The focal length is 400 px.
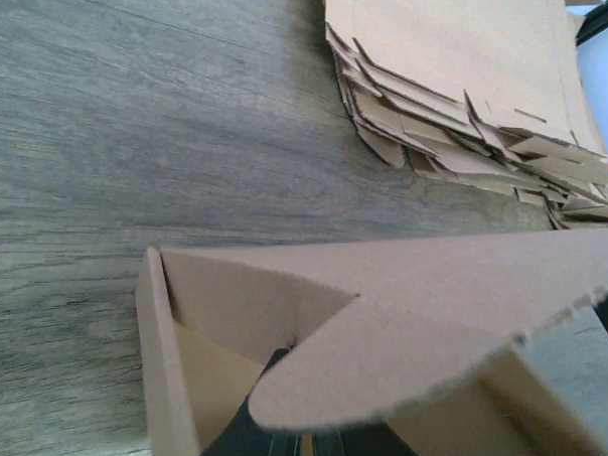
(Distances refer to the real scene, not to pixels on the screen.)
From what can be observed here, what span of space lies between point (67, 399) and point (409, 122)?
0.313 meters

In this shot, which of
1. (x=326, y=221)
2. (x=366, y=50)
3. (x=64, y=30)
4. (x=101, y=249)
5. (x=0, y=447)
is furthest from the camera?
(x=366, y=50)

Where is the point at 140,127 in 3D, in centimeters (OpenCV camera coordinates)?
(-9.0, -5.6, 21.7)

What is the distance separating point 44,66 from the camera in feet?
0.652

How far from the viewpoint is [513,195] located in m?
0.437

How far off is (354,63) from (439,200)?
14.2cm

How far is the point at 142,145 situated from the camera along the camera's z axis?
21.4cm

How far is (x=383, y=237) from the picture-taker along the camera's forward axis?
0.296 m

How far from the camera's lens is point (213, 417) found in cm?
19.4

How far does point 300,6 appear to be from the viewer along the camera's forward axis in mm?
335

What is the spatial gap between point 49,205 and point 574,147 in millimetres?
405

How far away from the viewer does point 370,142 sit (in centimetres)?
31.6

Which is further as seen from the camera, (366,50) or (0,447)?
(366,50)

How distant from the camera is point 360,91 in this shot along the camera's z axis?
0.316 meters

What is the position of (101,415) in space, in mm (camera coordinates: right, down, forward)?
(-85, 79, 164)

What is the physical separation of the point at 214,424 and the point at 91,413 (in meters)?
0.057

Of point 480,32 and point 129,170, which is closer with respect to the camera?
point 129,170
